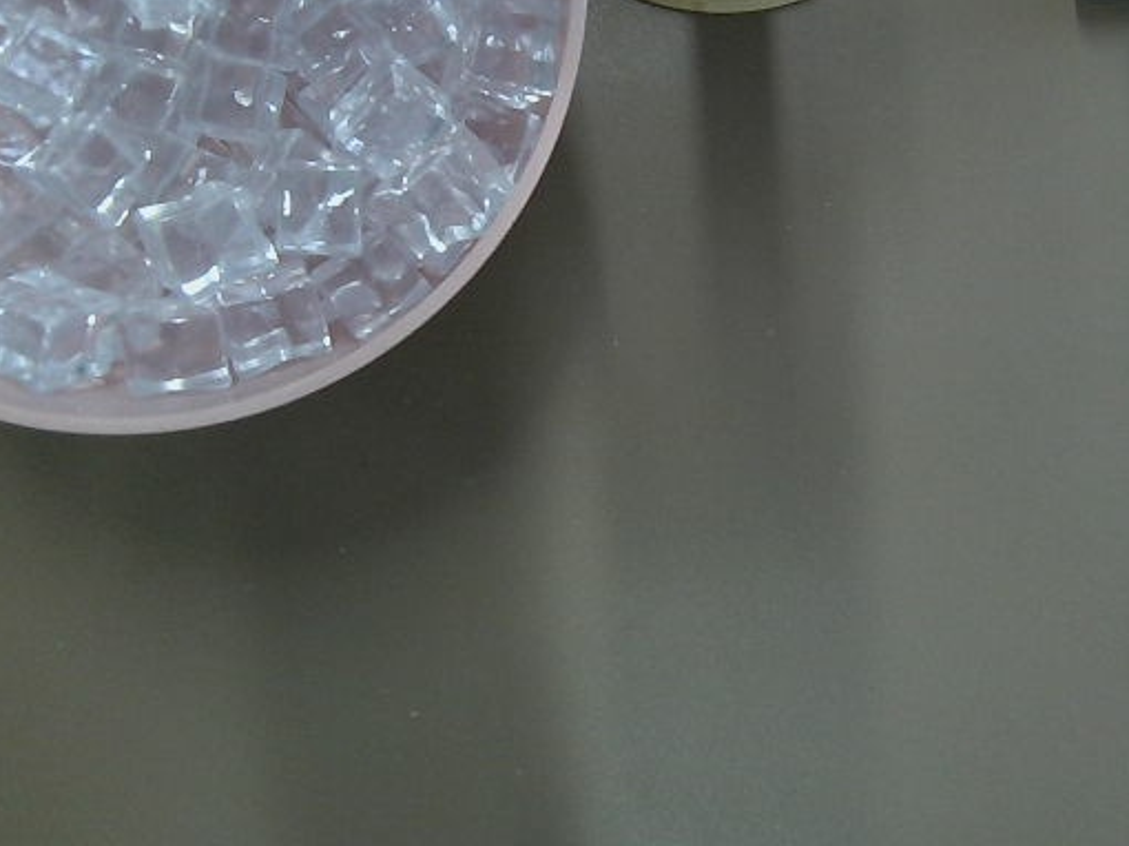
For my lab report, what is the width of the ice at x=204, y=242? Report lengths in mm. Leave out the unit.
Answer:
27
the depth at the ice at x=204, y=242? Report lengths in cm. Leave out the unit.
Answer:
25.7
